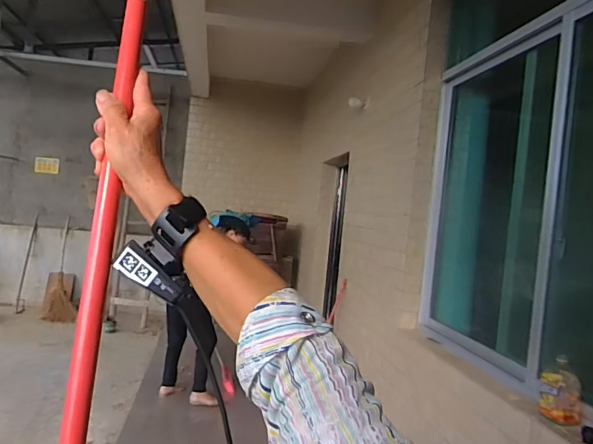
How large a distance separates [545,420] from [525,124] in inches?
37.70

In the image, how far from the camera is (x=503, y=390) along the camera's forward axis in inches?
62.87

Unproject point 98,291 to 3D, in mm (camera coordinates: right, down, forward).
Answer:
(-177, 62, 383)

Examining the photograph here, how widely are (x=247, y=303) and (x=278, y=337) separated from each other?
1.45 inches

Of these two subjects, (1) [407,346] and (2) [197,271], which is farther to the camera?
(1) [407,346]

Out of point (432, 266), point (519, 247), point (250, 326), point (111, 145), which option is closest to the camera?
point (250, 326)

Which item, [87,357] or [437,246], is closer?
[87,357]

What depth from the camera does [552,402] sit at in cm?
141.2

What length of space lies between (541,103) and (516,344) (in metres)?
0.817

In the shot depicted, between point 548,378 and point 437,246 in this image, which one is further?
point 437,246

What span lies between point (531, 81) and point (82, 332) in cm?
167.1

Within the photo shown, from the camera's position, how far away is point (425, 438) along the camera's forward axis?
1.856 m

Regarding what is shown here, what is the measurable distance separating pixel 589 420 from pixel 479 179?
3.462 feet

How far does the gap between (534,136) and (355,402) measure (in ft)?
4.930

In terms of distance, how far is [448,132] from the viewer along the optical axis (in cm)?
212.1

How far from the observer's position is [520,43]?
1.674m

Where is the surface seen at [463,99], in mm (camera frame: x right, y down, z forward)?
(732, -548, 2066)

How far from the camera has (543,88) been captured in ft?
4.961

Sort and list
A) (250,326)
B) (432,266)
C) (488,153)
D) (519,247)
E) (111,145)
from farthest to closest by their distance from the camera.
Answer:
(432,266), (488,153), (519,247), (111,145), (250,326)

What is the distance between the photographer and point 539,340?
1485 millimetres

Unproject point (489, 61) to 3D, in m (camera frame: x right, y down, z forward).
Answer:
(0.759, -0.640, 1.859)

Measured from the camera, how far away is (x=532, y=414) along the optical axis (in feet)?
4.823

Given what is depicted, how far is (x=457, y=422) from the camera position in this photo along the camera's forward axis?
172.4 cm
